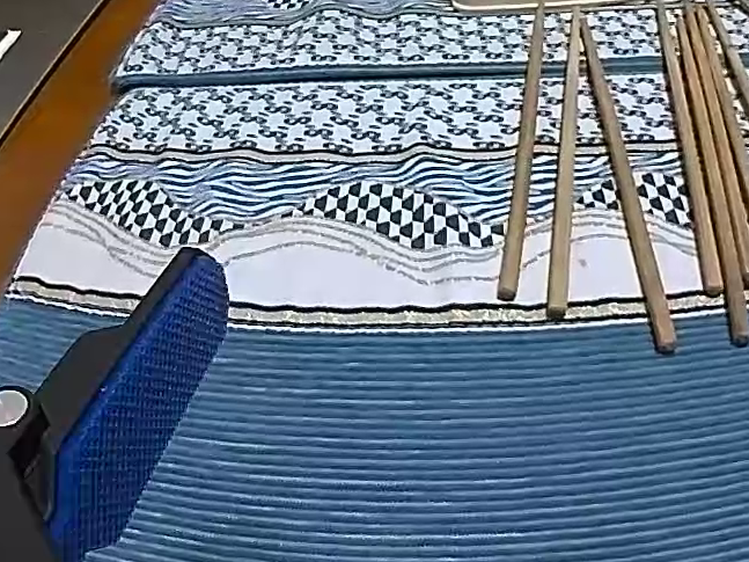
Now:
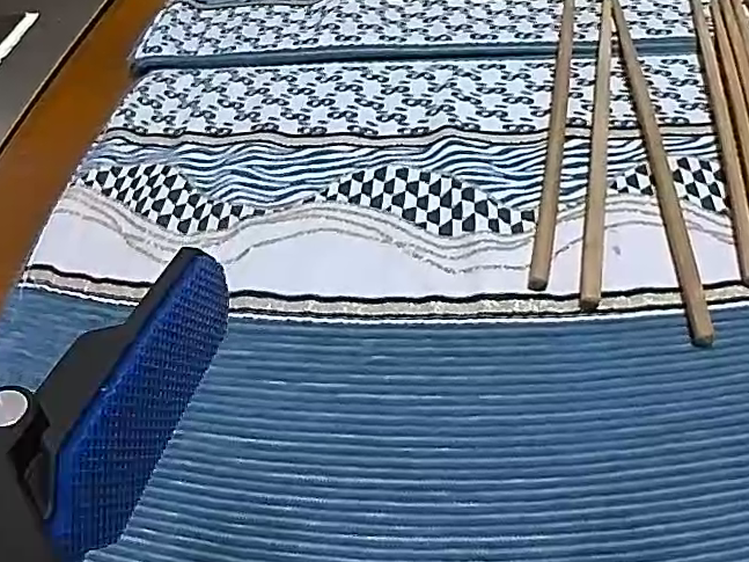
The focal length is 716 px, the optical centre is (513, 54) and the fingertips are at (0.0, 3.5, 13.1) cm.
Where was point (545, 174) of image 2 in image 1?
[514, 189]
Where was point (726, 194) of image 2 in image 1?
[689, 207]
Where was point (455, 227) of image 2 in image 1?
[427, 241]
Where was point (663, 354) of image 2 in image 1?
[629, 360]
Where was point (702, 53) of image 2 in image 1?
[667, 72]
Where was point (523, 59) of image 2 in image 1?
[494, 79]
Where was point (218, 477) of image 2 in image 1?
[201, 479]
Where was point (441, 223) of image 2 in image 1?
[414, 236]
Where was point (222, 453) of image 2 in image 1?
[204, 456]
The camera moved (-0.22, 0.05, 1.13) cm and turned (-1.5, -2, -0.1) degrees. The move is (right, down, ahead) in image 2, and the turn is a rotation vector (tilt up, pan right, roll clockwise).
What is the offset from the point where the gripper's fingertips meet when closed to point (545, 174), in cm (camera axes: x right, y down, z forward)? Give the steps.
Same point in image 1: (514, 189)
Lens distortion: small
Corrected for the turn = (514, 189) rotated by (1.5, 2, 0.1) degrees = (539, 170)
Parallax in x = 539 - 545 = -6 px, too small to triangulate
Depth by eye ≈ 30.4 cm
Right of the camera = (x - centre x) * depth / focal length = (545 - 513) * 30.4 / 716 = 1.4 cm
Down from the camera = (y - centre y) * depth / focal length = (174 - 54) * 30.4 / 716 = 5.1 cm
Offset = (right, down, depth) - fingertips = (1.4, 5.1, 30.4) - (0.0, 3.5, 13.1) = (1.4, 1.6, 17.3) cm
Between the fingers? no
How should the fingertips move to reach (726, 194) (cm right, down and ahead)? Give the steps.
Same point in image 1: (689, 207)
Lens distortion: too large to triangulate
Depth by eye ≈ 29.5 cm
Right of the camera ≈ 9.2 cm
Down from the camera ≈ 6.0 cm
Offset = (right, down, depth) - fingertips = (9.2, 6.0, 29.5) - (0.0, 3.5, 13.1) = (9.2, 2.5, 16.4) cm
Between the fingers? no
